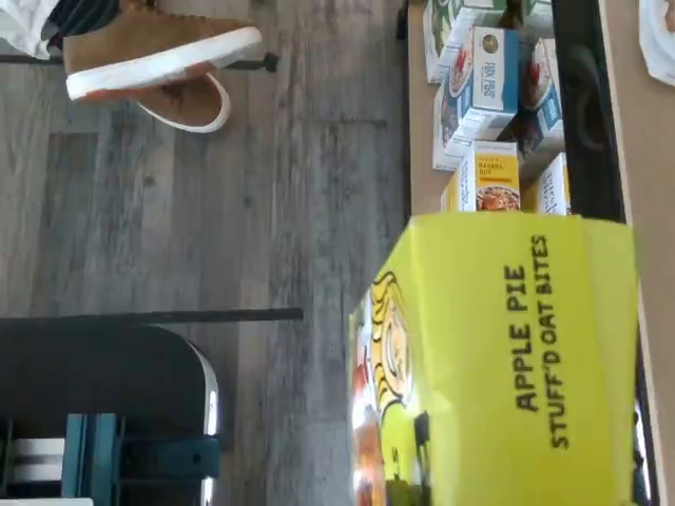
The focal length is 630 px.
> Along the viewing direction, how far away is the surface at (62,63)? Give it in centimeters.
Roughly 113.6 cm.
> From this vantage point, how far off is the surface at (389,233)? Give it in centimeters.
Roughly 108.0 cm.
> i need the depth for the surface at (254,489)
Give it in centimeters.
Roughly 95.4 cm.
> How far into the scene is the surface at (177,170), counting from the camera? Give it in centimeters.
Roughly 109.2 cm.
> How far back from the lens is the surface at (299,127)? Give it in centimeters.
Roughly 112.7 cm.
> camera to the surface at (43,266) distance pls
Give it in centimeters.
Roughly 103.2 cm.
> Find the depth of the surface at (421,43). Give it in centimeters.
Roughly 109.7 cm.
